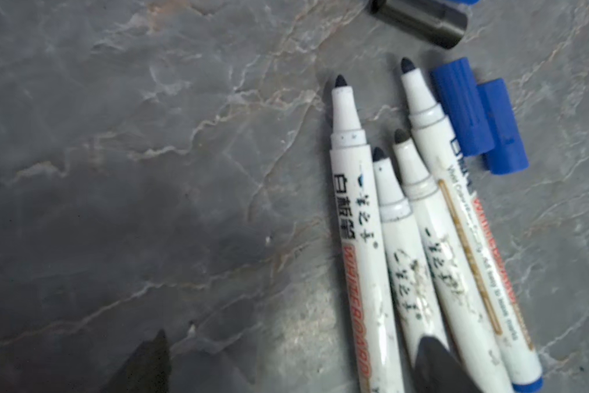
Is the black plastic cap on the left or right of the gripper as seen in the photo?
right
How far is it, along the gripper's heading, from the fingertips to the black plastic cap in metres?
0.084 m
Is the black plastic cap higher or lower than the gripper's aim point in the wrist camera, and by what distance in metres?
0.063 m up
